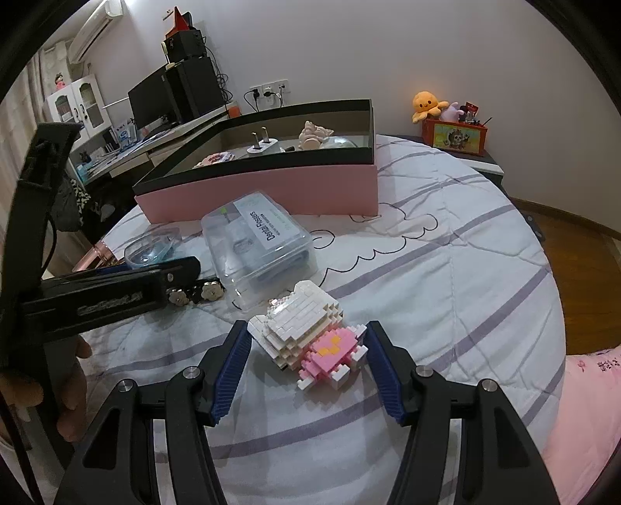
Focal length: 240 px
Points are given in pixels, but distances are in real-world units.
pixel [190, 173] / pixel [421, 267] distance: 20.6 centimetres
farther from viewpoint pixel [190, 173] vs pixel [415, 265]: pixel [190, 173]
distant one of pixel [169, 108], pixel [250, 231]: pixel [169, 108]
